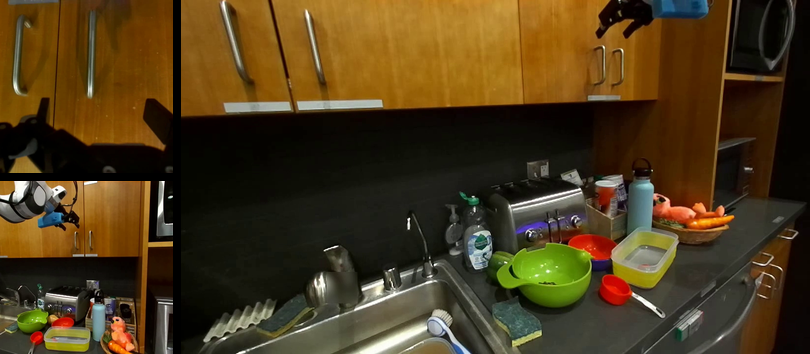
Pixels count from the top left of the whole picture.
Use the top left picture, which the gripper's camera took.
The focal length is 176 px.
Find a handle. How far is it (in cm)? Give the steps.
Pixel: (92, 55)
Edges: (90, 98), (92, 10)
Size in pixels = √((92 - 90)² + (98 - 10)²) = 88 px
True size ≈ 10.0 cm
Depth = focal length · true size / size in pixels = 176 · 10.0 / 88 = 20.0 cm
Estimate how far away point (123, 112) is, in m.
0.21
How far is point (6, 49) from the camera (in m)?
0.25
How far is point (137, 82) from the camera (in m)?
0.21
